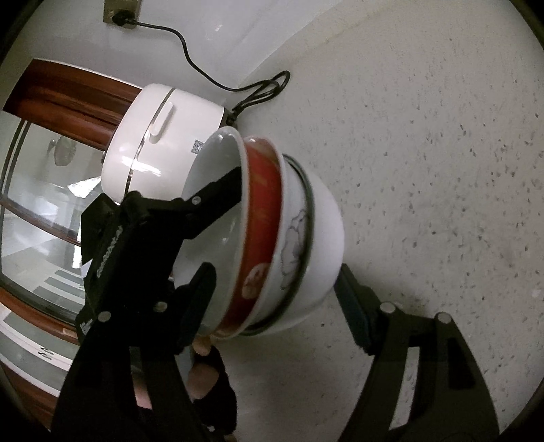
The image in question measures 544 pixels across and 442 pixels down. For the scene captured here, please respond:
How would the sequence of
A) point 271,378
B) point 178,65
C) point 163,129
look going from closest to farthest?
point 271,378 → point 163,129 → point 178,65

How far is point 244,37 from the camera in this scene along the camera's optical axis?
25.7 cm

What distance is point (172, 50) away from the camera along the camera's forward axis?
289mm

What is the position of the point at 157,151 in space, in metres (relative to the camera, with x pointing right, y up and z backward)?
(-0.185, 0.101, -0.285)

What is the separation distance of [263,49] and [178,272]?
360mm

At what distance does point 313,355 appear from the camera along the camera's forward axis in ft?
0.39

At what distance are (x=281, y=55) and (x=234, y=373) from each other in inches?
18.06

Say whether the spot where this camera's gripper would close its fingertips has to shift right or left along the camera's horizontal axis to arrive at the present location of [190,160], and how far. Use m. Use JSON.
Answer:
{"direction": "left", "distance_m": 0.137}

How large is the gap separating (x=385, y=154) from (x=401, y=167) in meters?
0.02

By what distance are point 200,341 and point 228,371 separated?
0.12m

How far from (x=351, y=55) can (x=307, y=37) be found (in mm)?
104

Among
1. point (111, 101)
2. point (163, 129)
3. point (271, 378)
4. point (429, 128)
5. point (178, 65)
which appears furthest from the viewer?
point (111, 101)

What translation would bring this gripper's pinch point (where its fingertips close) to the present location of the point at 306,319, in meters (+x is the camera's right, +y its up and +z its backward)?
(0.021, -0.038, -0.008)

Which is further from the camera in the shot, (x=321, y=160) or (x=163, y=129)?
(x=163, y=129)

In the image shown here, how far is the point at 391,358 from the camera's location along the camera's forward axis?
0.05 meters

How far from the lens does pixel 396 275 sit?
0.10 metres

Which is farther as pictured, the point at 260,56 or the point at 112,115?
the point at 112,115

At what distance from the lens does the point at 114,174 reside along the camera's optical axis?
260mm

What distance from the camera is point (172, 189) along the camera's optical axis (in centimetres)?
31.0

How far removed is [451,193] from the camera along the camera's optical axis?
82 millimetres

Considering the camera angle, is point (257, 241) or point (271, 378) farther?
point (271, 378)

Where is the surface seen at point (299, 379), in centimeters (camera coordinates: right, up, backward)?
(1.8, -12.1, -12.0)

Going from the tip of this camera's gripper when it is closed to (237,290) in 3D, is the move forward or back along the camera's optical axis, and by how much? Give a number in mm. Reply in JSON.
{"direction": "back", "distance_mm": 52}

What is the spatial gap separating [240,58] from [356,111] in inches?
11.27

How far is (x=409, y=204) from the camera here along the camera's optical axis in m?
0.10

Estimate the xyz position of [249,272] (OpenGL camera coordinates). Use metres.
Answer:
(-0.010, -0.021, -0.077)

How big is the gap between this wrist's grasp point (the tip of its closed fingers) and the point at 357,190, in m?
0.08
